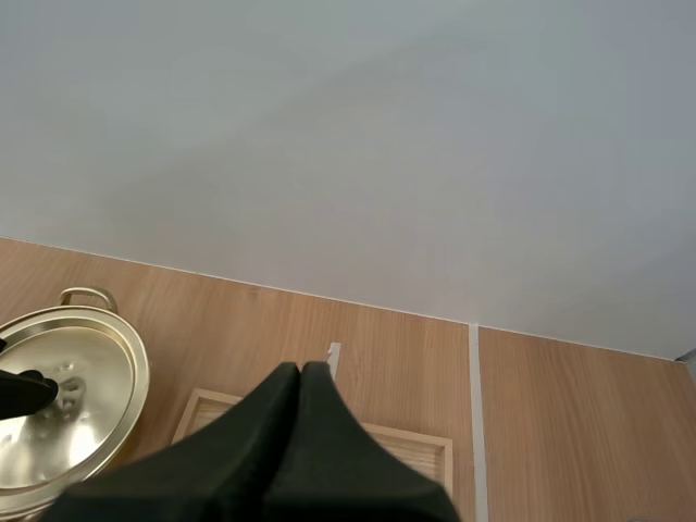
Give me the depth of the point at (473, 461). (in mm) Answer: 419 millimetres.
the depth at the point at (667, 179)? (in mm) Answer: 314 millimetres.
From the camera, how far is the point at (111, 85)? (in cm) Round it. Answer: 32 centimetres.
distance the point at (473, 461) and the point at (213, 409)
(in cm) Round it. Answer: 26 centimetres.
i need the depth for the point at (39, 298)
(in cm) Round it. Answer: 48 centimetres.
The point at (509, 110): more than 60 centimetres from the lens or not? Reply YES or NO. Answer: NO.
